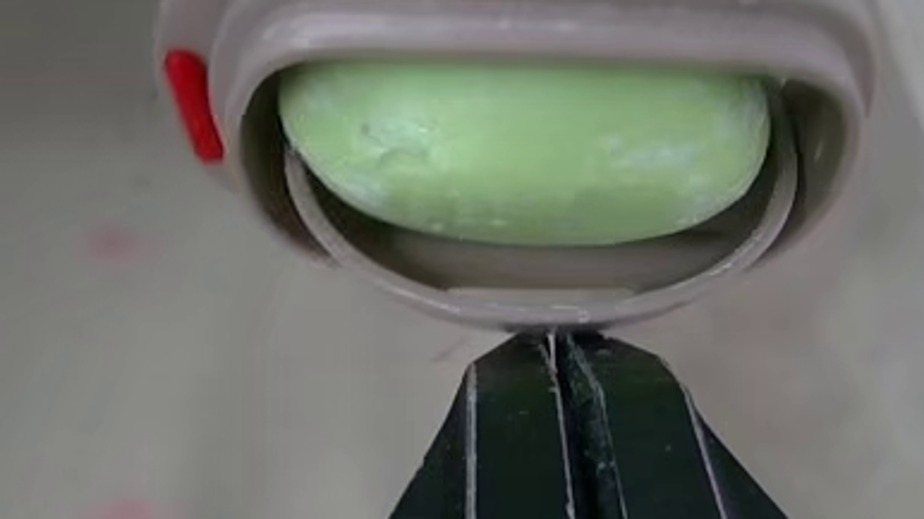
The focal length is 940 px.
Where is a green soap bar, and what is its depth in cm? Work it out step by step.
Position in the image: (479, 151)
Edge pixels: (296, 147), (762, 160)
Span in the image = √((762 − 296)² + (160 − 147)²) = 466 px
True span ≈ 4.0 cm
Distance from the camera = focal length × true span / span in the image = 940 × 4.0 / 466 = 8.1 cm
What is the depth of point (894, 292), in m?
0.129
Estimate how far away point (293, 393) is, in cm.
11.5
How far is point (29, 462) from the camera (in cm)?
11.0
